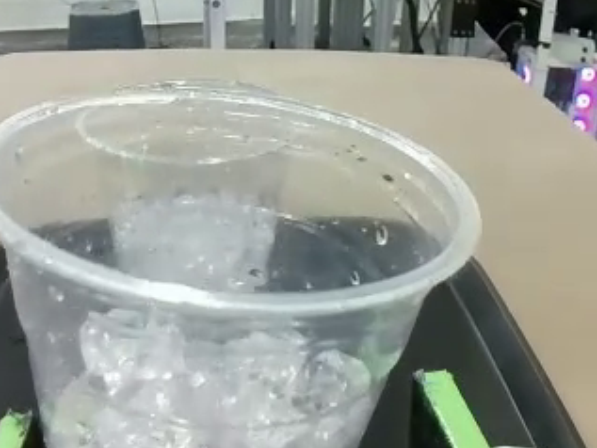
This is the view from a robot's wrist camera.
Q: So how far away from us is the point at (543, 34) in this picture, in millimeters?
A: Maybe 2362 mm.
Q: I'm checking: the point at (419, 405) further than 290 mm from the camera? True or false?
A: False.
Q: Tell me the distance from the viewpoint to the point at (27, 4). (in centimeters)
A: 342.2 cm, roughly.
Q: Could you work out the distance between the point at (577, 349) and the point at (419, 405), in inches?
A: approx 8.7 in
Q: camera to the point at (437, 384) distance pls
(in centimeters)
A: I'd estimate 13.3 cm.
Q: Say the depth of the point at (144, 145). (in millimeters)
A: 151 mm from the camera.
